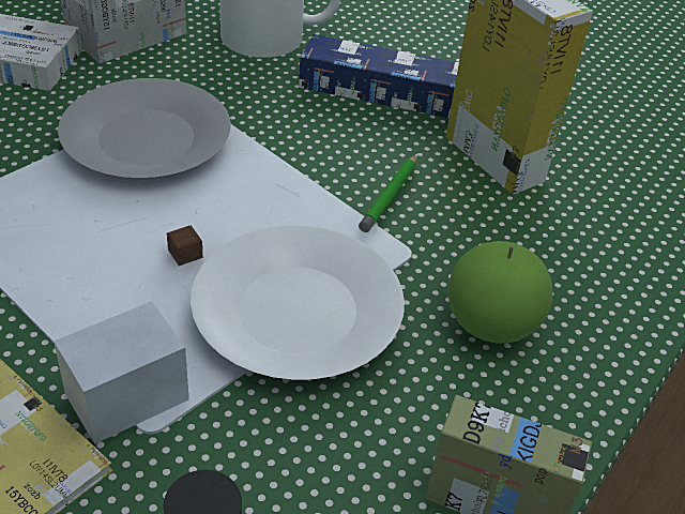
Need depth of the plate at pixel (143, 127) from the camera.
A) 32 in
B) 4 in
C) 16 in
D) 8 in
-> A)
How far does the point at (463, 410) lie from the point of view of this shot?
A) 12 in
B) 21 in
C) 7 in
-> B)
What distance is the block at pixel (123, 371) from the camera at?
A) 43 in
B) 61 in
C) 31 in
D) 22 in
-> D)
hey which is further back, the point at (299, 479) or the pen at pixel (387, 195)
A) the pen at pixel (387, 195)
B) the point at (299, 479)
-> A)
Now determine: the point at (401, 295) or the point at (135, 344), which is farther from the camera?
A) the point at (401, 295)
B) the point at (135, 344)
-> A)
